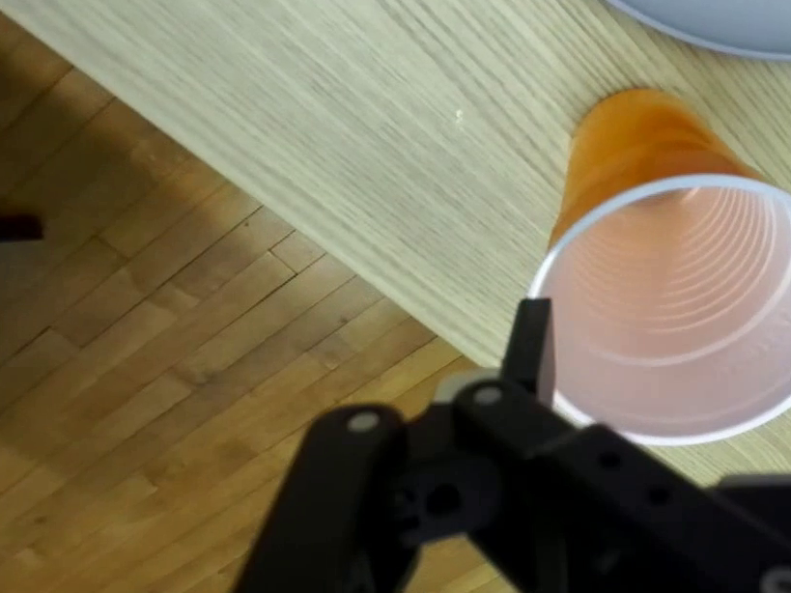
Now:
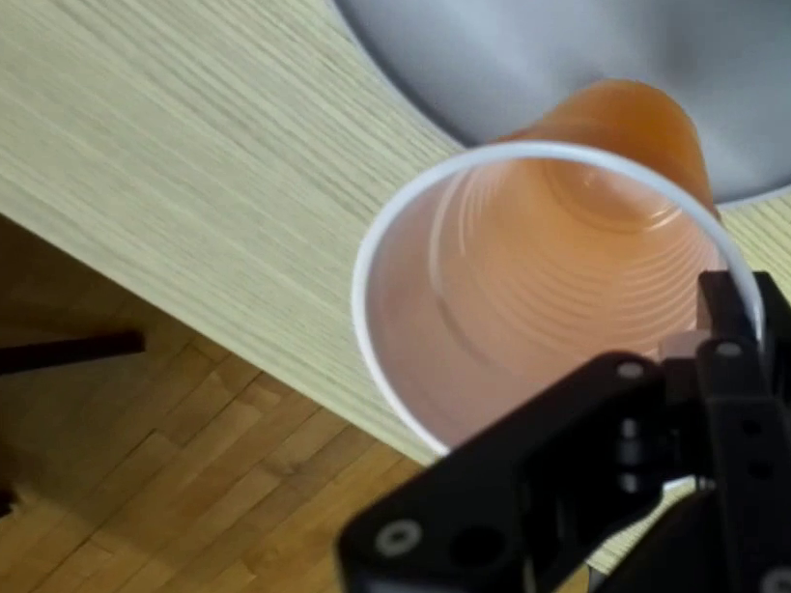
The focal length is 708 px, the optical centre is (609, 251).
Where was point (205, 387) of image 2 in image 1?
[111, 284]
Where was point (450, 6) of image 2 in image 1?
out of view
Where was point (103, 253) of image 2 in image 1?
[86, 44]
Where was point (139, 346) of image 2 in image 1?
[36, 233]
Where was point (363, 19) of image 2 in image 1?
out of view
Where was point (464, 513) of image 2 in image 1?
on the gripper
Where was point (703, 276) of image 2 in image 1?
moved
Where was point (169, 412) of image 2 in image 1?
[68, 309]
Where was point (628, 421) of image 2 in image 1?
on the gripper
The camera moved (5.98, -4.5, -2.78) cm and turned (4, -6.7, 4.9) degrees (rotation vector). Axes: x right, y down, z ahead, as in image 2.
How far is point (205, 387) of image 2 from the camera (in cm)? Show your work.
In image 1: (111, 284)
Lens distortion: small
Corrected for the turn = (111, 284) rotated by (-4, 6.7, -4.9) degrees = (229, 366)
Parallax in x = 229 - 205 = 24 px
Pixels from centre = 229 - 609 = -380 px
Depth = (focal length * move right - pixels from centre * move ahead) / parallax = (708 * 5.98 - (-380) * (-2.78)) / 24 = (4233.84 - 1056.4) / 24 = 3177.44 / 24 = 132.4 cm
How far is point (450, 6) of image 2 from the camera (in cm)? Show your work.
In image 1: out of view, so can't triangulate
Depth ~ 26.4 cm
